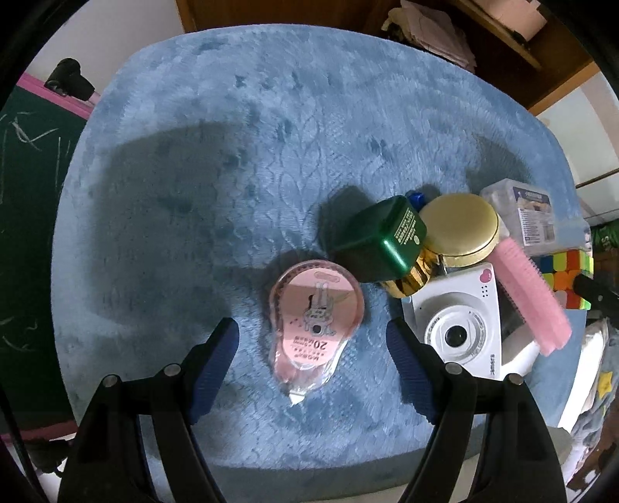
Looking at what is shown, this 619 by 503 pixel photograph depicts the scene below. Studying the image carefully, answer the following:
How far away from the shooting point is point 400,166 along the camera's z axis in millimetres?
140

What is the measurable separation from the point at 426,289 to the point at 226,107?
0.558 feet

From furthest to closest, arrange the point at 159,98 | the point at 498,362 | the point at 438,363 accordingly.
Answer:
the point at 159,98
the point at 498,362
the point at 438,363

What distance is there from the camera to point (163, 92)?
0.422 ft

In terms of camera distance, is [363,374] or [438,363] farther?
[363,374]

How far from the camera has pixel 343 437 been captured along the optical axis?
0.395 ft

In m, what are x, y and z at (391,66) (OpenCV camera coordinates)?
(0.072, -0.172, 0.152)

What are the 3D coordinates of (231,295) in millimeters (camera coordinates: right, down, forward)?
(-42, 20, 123)

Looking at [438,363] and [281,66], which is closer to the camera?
[438,363]

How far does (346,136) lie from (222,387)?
0.173 meters

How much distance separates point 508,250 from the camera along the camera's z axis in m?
0.108

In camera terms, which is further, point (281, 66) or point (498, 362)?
point (281, 66)

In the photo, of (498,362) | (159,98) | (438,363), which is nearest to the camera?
(438,363)

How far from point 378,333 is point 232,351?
0.081 metres

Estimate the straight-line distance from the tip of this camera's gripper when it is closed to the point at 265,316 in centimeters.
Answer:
2.5

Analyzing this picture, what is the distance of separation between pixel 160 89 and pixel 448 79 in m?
0.271

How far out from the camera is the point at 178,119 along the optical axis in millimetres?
128

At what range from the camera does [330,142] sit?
13.7 cm

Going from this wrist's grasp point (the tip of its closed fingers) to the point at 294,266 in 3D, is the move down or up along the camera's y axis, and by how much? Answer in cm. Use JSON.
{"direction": "up", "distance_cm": 3.1}

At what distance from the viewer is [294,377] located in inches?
4.41

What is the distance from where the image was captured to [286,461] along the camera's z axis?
0.115 m

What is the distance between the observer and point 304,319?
0.361ft

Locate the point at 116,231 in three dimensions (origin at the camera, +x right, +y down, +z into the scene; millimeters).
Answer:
(-127, -18, 117)

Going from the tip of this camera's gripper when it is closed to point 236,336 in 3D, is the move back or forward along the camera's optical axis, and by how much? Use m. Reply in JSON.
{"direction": "back", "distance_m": 0.023}

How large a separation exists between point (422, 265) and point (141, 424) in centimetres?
21.1

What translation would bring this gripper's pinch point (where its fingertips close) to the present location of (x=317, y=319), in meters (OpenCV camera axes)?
(0.004, -0.006, -0.020)

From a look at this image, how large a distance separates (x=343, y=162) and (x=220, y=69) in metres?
0.130
